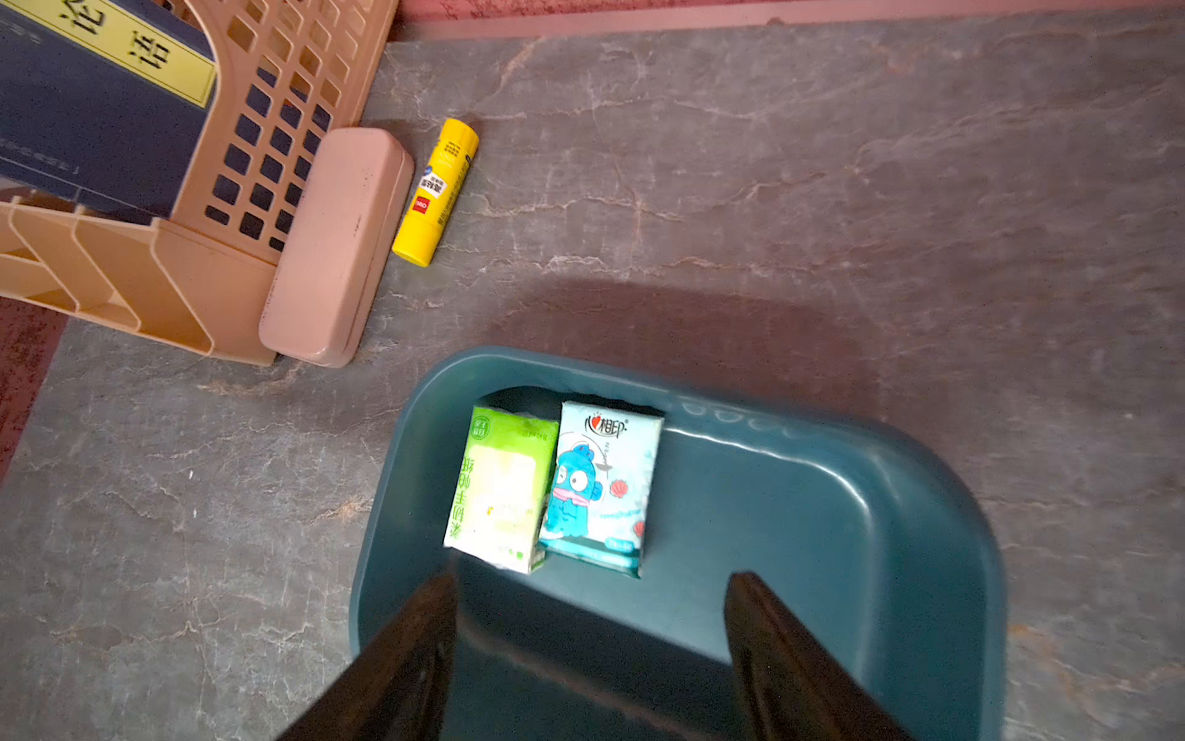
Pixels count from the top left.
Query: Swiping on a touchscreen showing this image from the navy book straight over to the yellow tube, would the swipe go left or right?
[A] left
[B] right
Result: [B]
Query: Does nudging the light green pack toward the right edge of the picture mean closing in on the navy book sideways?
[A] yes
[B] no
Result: [B]
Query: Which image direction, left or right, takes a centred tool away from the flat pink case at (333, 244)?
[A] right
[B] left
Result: [A]
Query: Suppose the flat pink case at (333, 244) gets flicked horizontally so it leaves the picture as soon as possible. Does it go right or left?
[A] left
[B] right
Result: [A]
